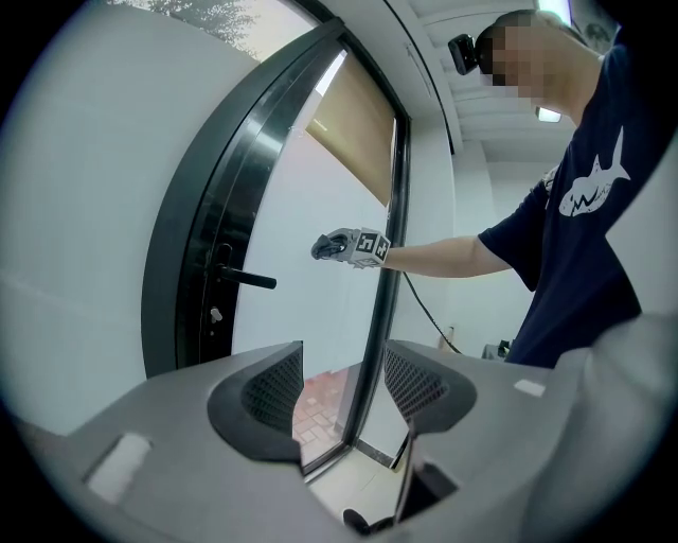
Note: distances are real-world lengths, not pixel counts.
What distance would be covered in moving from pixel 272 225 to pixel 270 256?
81 mm

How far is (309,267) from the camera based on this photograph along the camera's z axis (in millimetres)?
494

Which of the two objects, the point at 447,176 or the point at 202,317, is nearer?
the point at 202,317

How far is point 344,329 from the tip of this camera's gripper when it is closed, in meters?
0.58

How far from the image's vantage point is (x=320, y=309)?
1.769ft

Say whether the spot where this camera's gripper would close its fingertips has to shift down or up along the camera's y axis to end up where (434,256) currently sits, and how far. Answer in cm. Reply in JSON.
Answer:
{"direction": "up", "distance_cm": 8.8}

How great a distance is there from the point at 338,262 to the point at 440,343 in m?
0.69

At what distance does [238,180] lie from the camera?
277 mm

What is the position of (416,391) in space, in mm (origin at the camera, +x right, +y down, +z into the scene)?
(36, 58, 60)

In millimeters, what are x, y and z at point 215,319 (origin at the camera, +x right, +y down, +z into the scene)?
(-260, 104, 275)

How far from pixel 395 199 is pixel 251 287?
35.96 inches

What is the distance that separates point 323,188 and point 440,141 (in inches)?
42.97

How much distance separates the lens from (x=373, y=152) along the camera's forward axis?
2.242 feet

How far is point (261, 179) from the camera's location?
0.33 meters

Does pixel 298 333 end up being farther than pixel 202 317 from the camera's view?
Yes

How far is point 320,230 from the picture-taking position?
0.51 metres

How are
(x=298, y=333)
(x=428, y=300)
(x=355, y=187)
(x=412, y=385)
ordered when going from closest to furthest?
(x=412, y=385), (x=298, y=333), (x=355, y=187), (x=428, y=300)

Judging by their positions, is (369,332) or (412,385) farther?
(369,332)

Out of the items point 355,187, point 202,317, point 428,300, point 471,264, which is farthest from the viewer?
point 428,300

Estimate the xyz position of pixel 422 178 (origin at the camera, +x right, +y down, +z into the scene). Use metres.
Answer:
(0.537, -0.600, 0.906)

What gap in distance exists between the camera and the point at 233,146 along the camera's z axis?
0.24 m

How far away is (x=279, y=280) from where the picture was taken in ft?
1.38

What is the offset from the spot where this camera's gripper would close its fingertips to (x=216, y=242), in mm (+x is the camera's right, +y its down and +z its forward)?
(-249, -106, 153)

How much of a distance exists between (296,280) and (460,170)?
1.81 meters

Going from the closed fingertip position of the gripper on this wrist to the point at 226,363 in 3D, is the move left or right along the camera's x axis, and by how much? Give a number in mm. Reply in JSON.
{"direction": "left", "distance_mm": 54}

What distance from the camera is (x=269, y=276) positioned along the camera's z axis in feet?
1.30

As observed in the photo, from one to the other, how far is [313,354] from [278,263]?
34.6cm
